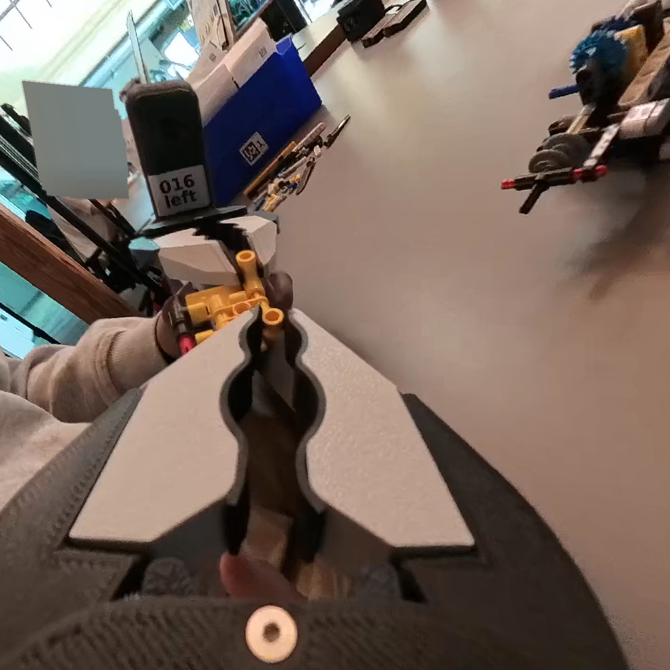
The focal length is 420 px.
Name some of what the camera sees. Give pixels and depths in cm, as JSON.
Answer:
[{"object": "blue bin", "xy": [261, 110], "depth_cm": 62.2}, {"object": "partly built lego vehicle", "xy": [647, 110], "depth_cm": 19.1}, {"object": "small yellow lego assembly", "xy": [221, 304], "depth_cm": 15.8}, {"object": "grey table", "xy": [475, 361], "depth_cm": 20.7}]

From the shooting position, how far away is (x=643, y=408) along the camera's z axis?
158 mm

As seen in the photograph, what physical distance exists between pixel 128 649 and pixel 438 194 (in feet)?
1.05

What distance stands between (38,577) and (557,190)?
0.28 meters

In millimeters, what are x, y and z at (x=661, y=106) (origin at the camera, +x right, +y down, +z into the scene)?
(124, -88, 187)

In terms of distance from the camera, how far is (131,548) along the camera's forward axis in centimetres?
5.8

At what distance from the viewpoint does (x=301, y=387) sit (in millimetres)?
104

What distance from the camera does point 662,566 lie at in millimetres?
129

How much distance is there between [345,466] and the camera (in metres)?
0.08

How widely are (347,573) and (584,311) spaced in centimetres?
16.5

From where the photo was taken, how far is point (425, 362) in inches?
8.81

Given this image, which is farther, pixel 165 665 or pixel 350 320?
pixel 350 320

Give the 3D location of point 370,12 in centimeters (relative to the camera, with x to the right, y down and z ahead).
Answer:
(5.2, -55.6, 75.7)

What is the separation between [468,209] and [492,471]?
23.8cm

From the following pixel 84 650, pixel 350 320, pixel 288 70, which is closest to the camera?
pixel 84 650

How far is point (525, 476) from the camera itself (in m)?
0.16

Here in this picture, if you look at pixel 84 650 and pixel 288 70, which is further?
pixel 288 70

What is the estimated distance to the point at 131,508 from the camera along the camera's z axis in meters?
0.06
